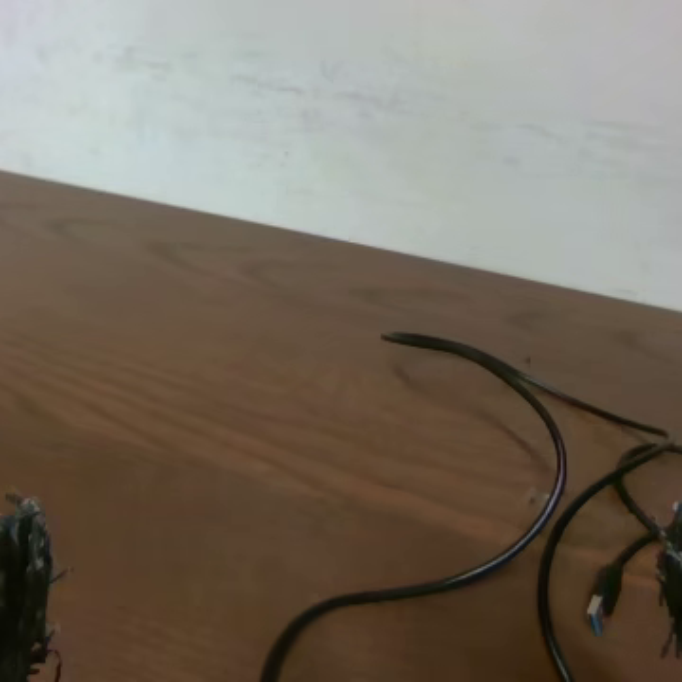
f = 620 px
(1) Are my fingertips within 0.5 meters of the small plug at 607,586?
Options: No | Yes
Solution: Yes
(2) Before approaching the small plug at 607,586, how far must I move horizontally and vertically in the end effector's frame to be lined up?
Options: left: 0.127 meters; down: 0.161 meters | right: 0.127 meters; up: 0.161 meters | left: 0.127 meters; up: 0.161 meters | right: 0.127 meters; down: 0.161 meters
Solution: right: 0.127 meters; down: 0.161 meters
